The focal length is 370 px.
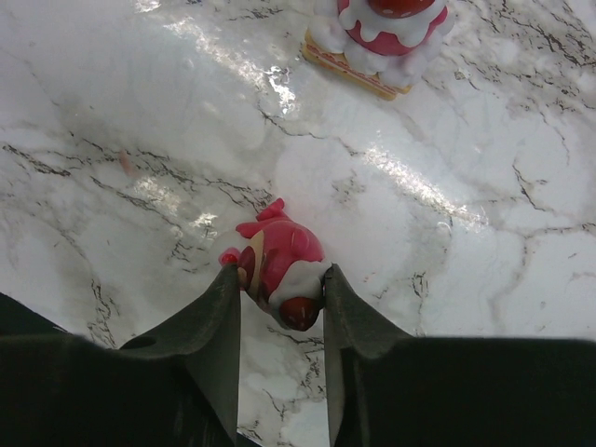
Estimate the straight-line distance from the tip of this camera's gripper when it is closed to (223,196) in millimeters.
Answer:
53

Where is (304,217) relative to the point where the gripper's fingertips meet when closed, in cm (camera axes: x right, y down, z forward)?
(0.8, -2.4, 3.0)

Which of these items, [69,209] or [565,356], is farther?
[69,209]

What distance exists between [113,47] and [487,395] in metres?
0.192

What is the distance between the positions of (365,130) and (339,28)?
5.1 cm

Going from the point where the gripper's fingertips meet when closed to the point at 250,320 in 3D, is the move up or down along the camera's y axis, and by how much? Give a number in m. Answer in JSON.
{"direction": "down", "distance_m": 0.029}

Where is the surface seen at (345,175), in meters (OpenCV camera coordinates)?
(0.021, -0.024, 0.176)

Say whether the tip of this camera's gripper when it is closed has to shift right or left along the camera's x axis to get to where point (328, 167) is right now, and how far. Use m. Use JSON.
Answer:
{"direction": "right", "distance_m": 0.019}

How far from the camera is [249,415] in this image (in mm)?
197

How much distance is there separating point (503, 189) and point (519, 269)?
4.3cm

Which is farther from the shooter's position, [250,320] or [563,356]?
[250,320]

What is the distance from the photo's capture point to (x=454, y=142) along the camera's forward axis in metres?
0.174

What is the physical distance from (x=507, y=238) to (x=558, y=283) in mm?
38

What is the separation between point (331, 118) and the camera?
0.562 feet

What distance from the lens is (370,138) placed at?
17.3 cm

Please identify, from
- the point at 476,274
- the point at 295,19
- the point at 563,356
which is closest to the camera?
the point at 563,356

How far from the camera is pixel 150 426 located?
0.199 ft

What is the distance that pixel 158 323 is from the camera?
18.7cm

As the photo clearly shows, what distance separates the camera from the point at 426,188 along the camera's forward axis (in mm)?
178

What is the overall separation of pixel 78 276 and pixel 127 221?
0.039m

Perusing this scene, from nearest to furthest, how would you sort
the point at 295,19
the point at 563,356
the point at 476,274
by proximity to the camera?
the point at 563,356 < the point at 295,19 < the point at 476,274

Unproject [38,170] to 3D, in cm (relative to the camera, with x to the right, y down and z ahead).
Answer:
(-12.5, -2.6, 17.3)

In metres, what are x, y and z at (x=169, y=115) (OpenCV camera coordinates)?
(-0.061, -0.051, 0.170)

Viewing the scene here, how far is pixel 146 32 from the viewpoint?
0.163 meters

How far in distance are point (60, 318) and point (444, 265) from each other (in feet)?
0.650

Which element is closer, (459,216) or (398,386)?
(398,386)

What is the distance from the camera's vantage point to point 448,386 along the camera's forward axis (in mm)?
38
